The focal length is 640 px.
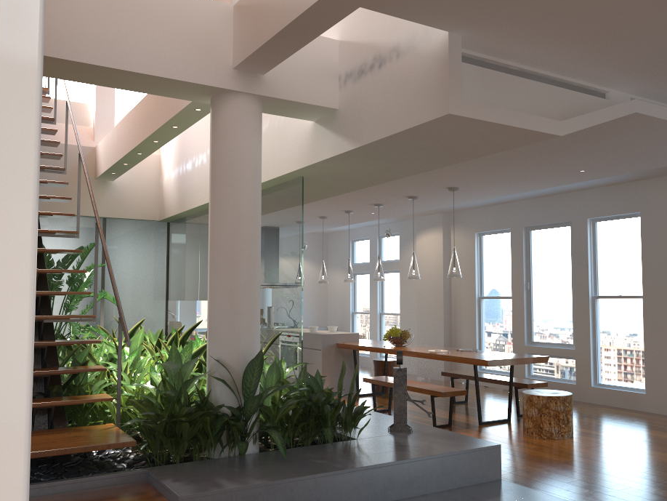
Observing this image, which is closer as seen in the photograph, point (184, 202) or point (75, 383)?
point (75, 383)

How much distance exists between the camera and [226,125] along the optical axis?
4.00 m

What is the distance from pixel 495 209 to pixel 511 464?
5204 millimetres

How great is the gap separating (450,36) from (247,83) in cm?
131

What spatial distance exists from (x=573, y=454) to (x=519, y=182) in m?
2.79

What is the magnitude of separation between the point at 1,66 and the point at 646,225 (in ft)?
26.5

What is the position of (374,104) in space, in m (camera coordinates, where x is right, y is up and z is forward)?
(0.25, 0.90, 3.99)

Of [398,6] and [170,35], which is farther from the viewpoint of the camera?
[170,35]

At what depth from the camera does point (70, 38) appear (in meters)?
3.51

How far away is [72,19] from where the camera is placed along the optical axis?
138 inches

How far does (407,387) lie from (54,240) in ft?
14.3

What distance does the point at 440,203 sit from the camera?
8.28 meters

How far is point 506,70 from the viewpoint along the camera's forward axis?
3.86 meters

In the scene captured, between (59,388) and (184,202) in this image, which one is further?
(184,202)

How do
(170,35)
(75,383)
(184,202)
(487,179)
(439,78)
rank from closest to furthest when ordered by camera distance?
(439,78)
(170,35)
(75,383)
(487,179)
(184,202)

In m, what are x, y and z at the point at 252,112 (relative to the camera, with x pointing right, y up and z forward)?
(-0.51, 0.87, 4.06)

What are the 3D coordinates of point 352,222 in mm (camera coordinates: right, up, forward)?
(295, 449, 10228)

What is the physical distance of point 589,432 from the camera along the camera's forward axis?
626cm

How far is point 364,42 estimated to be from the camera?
4116mm

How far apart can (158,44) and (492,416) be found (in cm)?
533

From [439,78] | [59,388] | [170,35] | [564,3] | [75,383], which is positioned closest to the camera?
[564,3]

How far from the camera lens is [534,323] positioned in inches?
353

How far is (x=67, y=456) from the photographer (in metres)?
3.73
